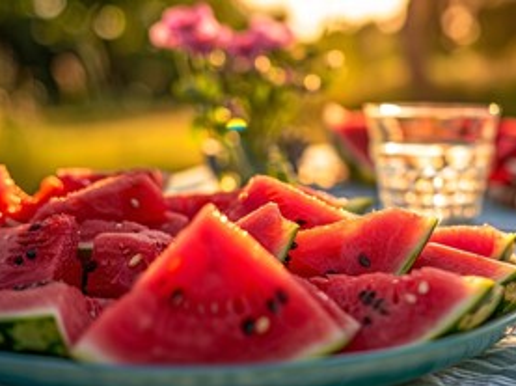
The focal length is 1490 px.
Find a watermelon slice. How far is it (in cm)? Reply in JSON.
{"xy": [213, 306], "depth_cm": 82.2}
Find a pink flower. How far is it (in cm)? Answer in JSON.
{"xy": [261, 38], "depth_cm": 139.3}
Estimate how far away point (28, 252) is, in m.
0.884
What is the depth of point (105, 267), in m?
0.885
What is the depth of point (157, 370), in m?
0.794
